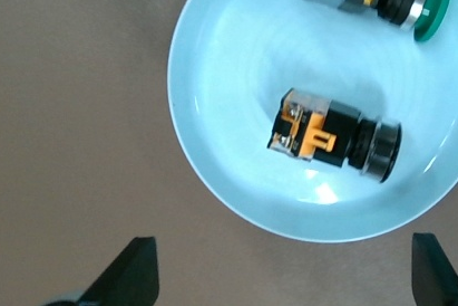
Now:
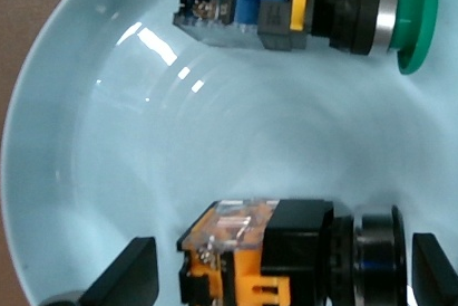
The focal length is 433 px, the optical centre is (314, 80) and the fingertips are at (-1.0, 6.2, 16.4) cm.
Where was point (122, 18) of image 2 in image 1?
out of view
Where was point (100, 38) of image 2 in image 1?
out of view
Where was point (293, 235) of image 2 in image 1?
[344, 117]
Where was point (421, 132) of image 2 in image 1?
[417, 80]
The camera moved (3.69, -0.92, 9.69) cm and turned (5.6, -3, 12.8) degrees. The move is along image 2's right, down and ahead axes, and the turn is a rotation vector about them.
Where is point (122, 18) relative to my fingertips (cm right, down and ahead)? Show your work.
Match in image 1: out of view, so can't triangulate
Estimated depth ≈ 15.4 cm
Right of the camera = (x - centre x) · depth / focal length = (122 - 314) · 15.4 / 433 = -6.8 cm
Down from the camera = (y - centre y) · depth / focal length = (18 - 80) · 15.4 / 433 = -2.2 cm
Offset = (right, down, depth) - fingertips = (-6.8, -2.2, 15.4) - (-1.0, 6.2, 16.4) = (-5.8, -8.4, -1.0) cm
Between the fingers? no
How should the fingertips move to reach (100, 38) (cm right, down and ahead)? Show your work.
Match in image 1: out of view, so can't triangulate
Estimated depth ≈ 15.3 cm
Right of the camera = (x - centre x) · depth / focal length = (100 - 314) · 15.3 / 433 = -7.6 cm
Down from the camera = (y - centre y) · depth / focal length = (38 - 80) · 15.3 / 433 = -1.5 cm
Offset = (right, down, depth) - fingertips = (-7.6, -1.5, 15.3) - (-1.0, 6.2, 16.4) = (-6.6, -7.7, -1.1) cm
Between the fingers? no
